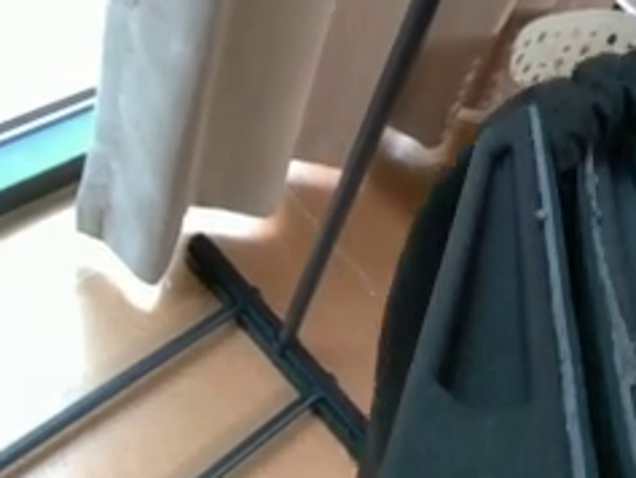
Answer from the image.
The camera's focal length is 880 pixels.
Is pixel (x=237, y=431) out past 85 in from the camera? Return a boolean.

false

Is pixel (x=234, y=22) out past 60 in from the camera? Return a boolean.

false

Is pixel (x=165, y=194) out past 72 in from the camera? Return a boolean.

false

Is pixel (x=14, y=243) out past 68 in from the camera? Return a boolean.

false

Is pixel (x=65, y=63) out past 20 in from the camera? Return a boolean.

true

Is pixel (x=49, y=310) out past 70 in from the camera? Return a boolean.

false

